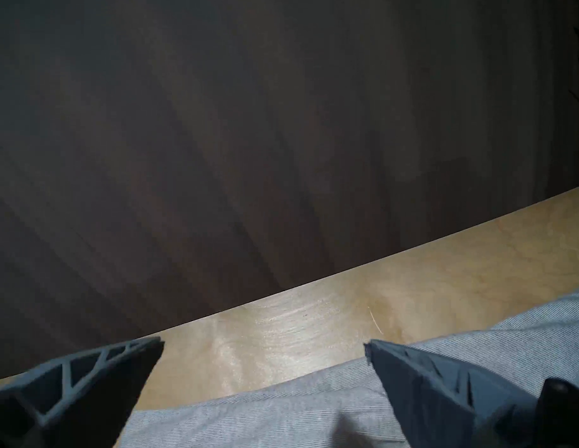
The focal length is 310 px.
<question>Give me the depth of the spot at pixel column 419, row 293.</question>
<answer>About 32.2 centimetres.</answer>
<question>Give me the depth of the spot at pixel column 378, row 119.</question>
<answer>About 78.2 centimetres.</answer>
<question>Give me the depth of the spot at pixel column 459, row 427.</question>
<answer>About 6.1 centimetres.</answer>
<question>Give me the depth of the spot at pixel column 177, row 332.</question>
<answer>About 40.2 centimetres.</answer>
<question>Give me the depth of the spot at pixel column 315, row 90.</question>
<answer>About 72.4 centimetres.</answer>
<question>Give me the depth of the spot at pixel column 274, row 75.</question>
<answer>About 69.6 centimetres.</answer>
